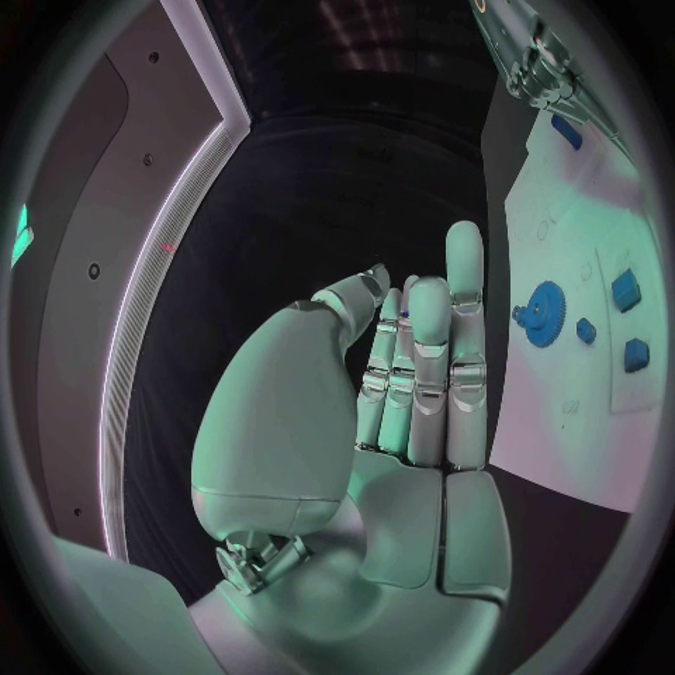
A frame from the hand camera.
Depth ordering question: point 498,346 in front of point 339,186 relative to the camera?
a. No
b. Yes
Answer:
b
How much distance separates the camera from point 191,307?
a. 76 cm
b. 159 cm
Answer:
a
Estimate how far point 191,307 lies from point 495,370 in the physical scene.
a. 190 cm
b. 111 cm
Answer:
b
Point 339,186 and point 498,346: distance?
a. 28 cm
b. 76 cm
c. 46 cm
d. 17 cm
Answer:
b
